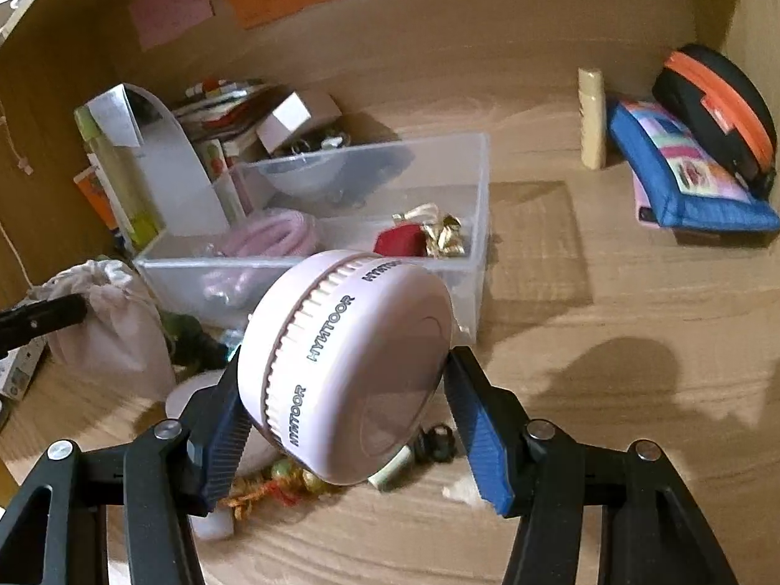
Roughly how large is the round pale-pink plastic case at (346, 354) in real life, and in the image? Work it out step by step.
Actual span ≈ 5.5 cm
Endpoints: (279, 447), (416, 259)
Span in pixels = sqrt((416 - 279)^2 + (447 - 259)^2) = 233 px
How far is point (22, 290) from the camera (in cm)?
36.2
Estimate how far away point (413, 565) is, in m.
0.130
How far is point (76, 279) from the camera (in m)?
0.202
